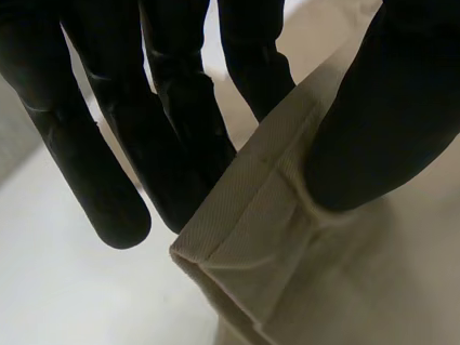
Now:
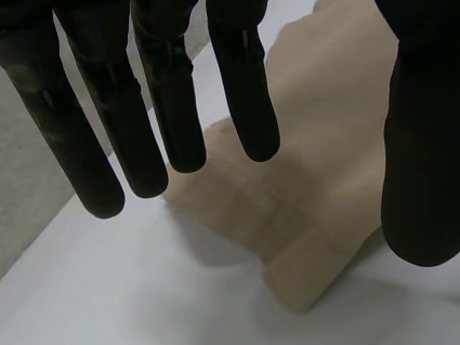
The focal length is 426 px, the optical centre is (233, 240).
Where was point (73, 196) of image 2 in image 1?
[16, 170]
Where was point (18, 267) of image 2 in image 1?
out of view
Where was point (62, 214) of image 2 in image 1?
[6, 186]
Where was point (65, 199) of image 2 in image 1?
[9, 173]
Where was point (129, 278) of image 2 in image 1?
[59, 248]
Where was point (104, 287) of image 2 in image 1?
[42, 252]
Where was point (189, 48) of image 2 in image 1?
hidden
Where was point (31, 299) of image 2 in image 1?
out of view
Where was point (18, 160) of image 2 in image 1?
out of view
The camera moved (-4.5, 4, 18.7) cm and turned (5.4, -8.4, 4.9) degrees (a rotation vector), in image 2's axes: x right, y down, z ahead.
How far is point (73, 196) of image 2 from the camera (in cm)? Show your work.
Same point in image 1: (16, 170)
Lens distortion: small
Corrected for the turn = (16, 170) rotated by (-5.4, 8.4, -4.9) degrees = (88, 229)
Disparity in y = 229 - 196 = 33 px
Pixels from centre = 229 - 240 = -11 px
Depth = (focal length · move down - pixels from centre · move ahead) / disparity = (426 · 4 - (-11) · 18.7) / 33 = (1704 - (-205.7)) / 33 = 1909.7 / 33 = 57.9 cm
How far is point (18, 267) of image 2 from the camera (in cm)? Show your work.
Same point in image 1: out of view, so can't triangulate
Depth ≈ 51.4 cm
